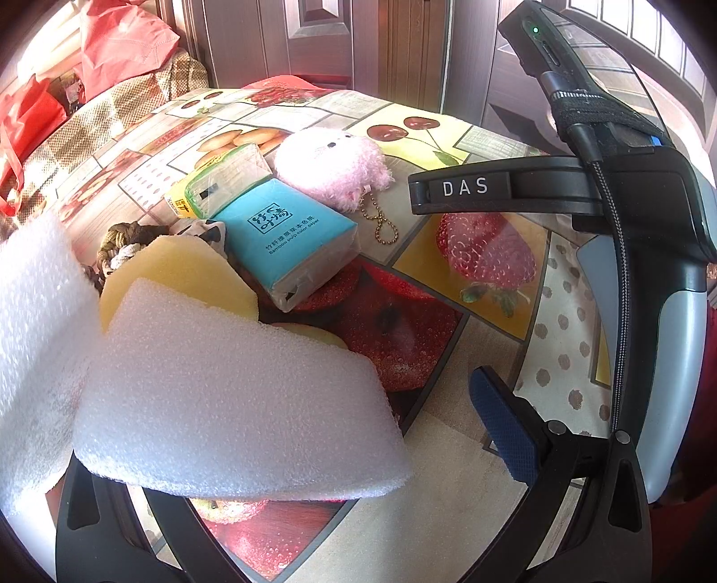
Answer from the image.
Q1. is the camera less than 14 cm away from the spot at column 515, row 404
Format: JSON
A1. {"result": true}

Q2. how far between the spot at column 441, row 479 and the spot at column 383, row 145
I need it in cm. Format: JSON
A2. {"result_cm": 24.5}

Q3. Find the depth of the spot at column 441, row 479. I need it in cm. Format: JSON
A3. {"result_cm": 8.9}

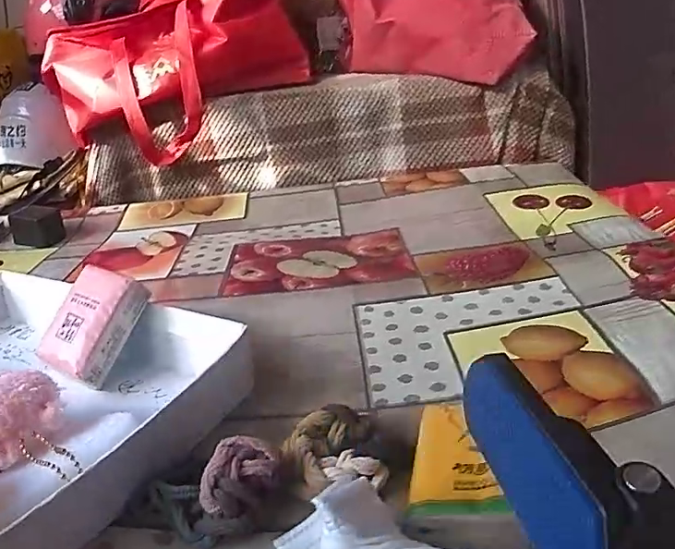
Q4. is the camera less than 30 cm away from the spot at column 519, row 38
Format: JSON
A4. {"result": false}

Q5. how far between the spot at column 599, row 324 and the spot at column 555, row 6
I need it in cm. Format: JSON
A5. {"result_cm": 63.8}

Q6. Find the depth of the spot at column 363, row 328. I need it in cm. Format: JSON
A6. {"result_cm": 39.4}

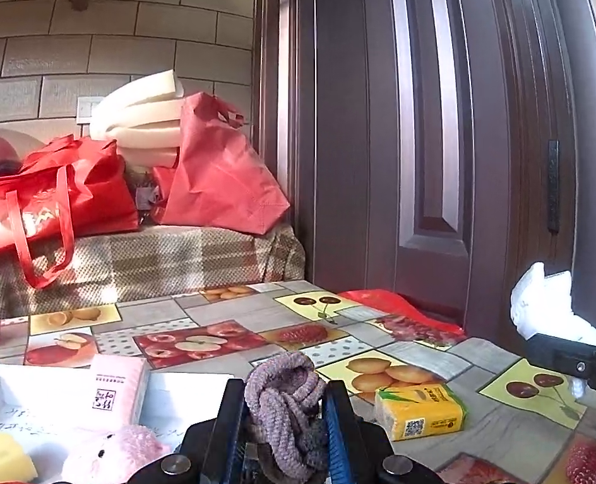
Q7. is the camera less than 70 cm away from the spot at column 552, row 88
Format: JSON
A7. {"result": true}

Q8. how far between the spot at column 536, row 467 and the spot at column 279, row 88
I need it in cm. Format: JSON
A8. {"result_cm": 104.4}

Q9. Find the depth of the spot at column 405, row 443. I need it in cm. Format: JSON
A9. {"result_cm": 28.1}

